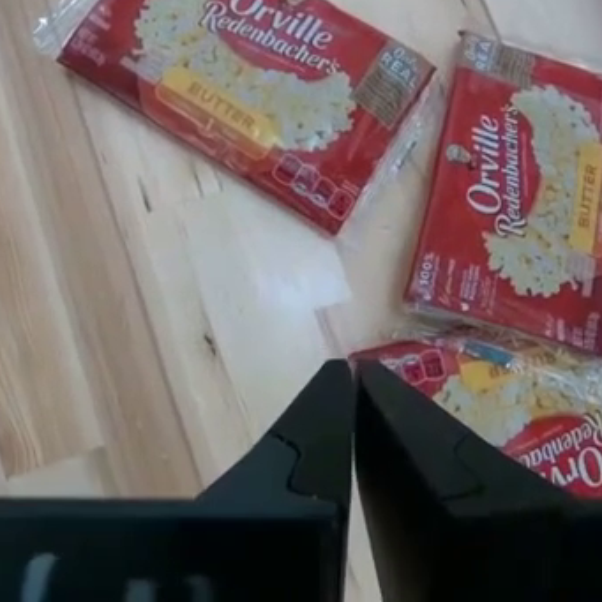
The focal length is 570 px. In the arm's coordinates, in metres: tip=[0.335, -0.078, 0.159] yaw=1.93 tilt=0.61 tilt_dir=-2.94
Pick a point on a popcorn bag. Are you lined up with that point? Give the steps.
Popcorn bag: at (521, 246)
Where the gripper would land if lowered straight down: (282, 411)
Error right in the image ≈ 0.118 m
Error up in the image ≈ 0.082 m
Image right, in the arm's axes = (cos(yaw), sin(yaw)) = (cos(1.93), sin(1.93)) = (-0.352, 0.936)
Image up, in the arm's axes = (-sin(yaw), cos(yaw)) = (-0.936, -0.352)
Move = error right · image right + error up · image up = 0.118 · (-0.352, 0.936) + 0.082 · (-0.936, -0.352) = (-0.118, 0.082) m
Goal = tip + move = (0.335, -0.078) + (-0.118, 0.082) = (0.217, 0.004) m
Distance to move = √((-0.118)² + 0.082²) = 0.144 m
Lined up (within 0.02 m)? 0.144 ≥ 0.02, so no
